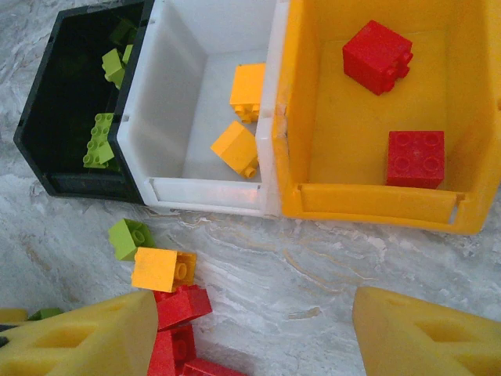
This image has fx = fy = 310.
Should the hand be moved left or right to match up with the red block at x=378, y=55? Right, I think.
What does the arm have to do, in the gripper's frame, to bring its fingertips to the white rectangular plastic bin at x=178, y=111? It needs 68 millimetres to the left, 16 millimetres up and 216 millimetres forward.
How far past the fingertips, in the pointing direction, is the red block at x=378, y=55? 174 millimetres or so.
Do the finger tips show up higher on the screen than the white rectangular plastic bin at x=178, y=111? No.
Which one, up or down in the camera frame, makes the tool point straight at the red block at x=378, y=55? Move up in the image.
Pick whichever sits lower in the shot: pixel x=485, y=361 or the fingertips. In the shot, pixel x=485, y=361 appears lower than the fingertips.
